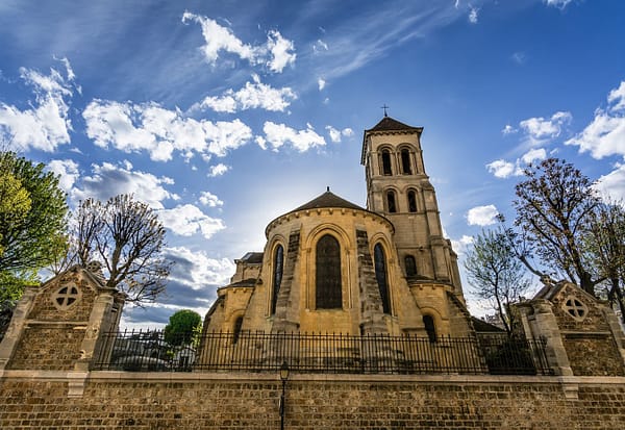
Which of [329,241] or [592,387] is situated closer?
[592,387]

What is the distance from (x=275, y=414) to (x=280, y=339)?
12.0 ft

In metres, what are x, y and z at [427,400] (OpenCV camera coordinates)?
(3.34, 5.37, 8.99)

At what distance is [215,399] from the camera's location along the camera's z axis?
8.71 meters

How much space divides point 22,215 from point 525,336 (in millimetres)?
20926

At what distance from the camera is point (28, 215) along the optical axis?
1459cm

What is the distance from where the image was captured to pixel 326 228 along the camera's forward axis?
16359 millimetres

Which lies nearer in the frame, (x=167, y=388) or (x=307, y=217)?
(x=167, y=388)

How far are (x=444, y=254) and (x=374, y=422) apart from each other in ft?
53.6

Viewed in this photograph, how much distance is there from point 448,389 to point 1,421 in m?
12.3

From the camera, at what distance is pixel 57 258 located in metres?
15.8

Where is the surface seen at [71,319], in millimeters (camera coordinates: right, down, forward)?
(-7510, 3244, 9664)

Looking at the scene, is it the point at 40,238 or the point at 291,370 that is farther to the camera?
the point at 40,238

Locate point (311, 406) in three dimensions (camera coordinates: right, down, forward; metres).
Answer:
(-0.01, 5.43, 8.79)

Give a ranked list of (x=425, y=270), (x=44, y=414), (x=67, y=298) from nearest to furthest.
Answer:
(x=44, y=414)
(x=67, y=298)
(x=425, y=270)

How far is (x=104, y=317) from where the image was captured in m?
9.69

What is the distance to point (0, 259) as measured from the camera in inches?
553

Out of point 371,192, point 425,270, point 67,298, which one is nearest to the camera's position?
point 67,298

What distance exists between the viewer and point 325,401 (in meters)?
8.84

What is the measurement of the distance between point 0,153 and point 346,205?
16.7 m

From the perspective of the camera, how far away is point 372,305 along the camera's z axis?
540 inches

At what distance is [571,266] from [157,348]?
18.5 m

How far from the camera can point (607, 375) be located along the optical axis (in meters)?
9.80
